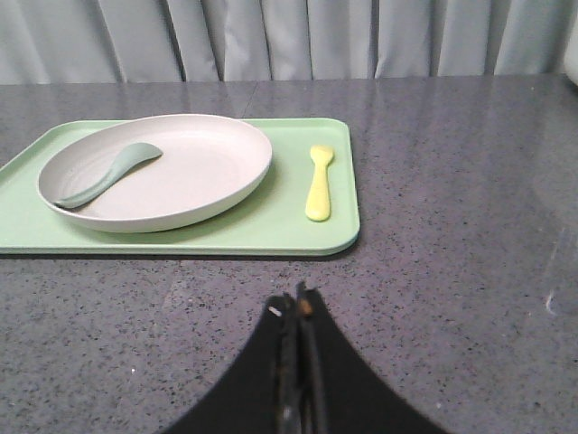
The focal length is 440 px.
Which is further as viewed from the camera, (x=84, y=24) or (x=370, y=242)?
(x=84, y=24)

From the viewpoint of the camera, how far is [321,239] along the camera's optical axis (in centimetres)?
37.0

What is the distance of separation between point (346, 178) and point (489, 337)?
21.6 cm

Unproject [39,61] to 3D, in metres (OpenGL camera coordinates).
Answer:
(-0.424, 0.249, -0.770)

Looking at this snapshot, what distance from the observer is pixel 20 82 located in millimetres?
795

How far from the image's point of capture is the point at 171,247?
0.353m

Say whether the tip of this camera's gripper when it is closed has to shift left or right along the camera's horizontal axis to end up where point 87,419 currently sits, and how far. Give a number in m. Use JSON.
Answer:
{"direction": "left", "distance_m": 0.113}

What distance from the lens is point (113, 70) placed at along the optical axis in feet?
2.527

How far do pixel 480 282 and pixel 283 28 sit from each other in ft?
1.760

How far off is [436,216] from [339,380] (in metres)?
0.346

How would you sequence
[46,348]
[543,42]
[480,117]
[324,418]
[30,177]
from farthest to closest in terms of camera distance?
1. [543,42]
2. [480,117]
3. [30,177]
4. [46,348]
5. [324,418]

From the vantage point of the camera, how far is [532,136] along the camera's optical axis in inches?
20.70

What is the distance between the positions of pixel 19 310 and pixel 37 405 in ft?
0.297

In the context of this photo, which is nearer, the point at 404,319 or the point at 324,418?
the point at 324,418

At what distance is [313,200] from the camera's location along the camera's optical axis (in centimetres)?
41.4

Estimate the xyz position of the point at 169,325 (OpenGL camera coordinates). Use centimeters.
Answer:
(-7.9, -8.0, -30.2)

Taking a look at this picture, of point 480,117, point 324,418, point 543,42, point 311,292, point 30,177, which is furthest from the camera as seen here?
point 543,42

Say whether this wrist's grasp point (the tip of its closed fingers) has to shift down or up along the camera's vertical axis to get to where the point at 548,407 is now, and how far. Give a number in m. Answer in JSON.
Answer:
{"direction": "down", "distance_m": 0.076}

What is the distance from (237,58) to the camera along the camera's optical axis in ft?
2.440

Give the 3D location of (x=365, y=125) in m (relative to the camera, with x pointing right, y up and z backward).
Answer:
(0.103, 0.105, -0.577)

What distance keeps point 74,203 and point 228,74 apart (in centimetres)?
42.3

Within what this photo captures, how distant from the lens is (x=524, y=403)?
243mm

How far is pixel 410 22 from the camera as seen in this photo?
68.9 centimetres

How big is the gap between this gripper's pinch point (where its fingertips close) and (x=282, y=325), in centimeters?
2.4

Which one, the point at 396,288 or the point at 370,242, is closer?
the point at 396,288

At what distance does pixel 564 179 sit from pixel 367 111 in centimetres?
26.0

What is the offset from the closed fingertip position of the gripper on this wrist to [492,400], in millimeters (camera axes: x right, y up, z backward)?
(110, -74, -129)
